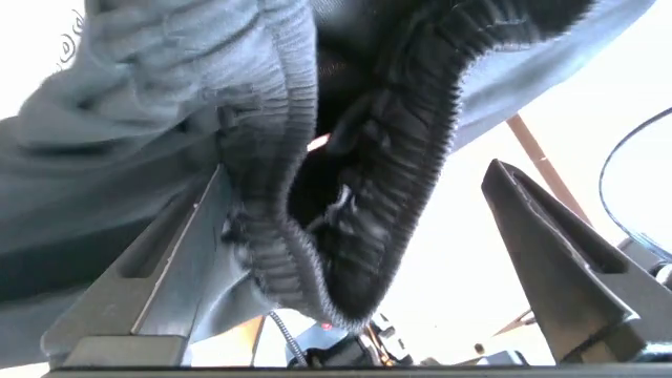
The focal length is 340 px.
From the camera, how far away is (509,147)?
146.5cm

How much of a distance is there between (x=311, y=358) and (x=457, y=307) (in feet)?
2.069

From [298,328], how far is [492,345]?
2.096 ft

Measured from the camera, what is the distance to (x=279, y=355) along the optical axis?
0.909 meters

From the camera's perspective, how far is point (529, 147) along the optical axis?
1.434 m

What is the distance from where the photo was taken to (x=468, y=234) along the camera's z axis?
135.5 cm

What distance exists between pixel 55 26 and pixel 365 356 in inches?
38.99

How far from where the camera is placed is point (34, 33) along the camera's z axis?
14.04 inches

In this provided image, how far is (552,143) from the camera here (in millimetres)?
1329

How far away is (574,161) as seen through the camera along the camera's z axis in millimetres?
1285

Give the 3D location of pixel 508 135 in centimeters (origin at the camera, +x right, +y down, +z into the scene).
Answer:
(75.0, -22.3, 147.7)

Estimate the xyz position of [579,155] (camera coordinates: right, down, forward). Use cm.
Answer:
(90.1, -11.6, 125.9)

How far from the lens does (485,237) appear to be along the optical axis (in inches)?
53.59

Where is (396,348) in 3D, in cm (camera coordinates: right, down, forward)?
(18.6, 48.8, 103.6)

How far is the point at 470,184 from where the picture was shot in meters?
1.394
